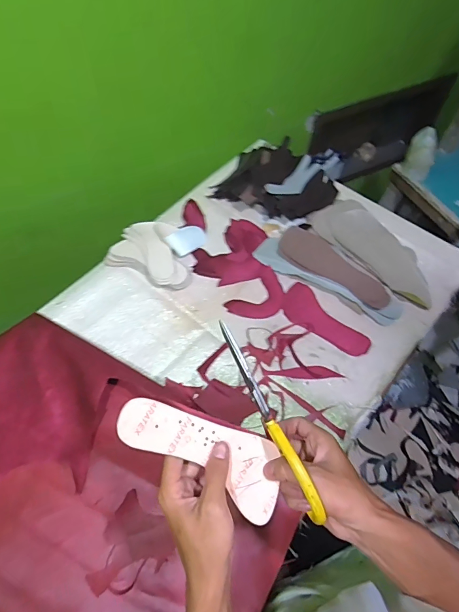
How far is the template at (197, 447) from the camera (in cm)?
36.8
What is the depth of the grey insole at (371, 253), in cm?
82.7
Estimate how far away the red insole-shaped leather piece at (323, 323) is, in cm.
76.6
